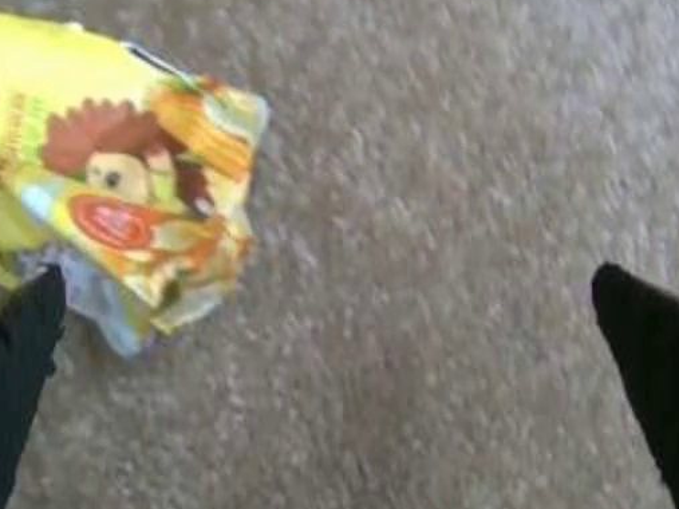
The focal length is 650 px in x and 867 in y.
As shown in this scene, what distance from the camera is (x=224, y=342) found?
0.164m

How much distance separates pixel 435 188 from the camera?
197mm

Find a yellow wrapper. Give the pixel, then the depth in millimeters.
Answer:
(26,153), 136 millimeters

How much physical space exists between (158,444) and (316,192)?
0.068 meters

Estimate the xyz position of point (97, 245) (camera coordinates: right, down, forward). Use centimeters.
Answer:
(-5.3, -0.1, 13.8)

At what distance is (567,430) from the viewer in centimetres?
18.5

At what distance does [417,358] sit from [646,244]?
0.085 m

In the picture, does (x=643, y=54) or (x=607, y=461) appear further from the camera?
(x=643, y=54)

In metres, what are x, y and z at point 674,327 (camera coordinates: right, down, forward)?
(0.053, 0.009, 0.109)

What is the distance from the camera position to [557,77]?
22.4 cm

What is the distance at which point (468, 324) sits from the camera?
186 mm

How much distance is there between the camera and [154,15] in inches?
7.35

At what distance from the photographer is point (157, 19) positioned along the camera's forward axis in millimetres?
187

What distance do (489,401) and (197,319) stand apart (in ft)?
0.266

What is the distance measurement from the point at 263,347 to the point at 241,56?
0.067 metres

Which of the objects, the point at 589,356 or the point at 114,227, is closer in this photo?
the point at 114,227

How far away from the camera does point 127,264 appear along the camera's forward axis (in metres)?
0.139

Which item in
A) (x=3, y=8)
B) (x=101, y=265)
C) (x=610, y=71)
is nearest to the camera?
(x=101, y=265)
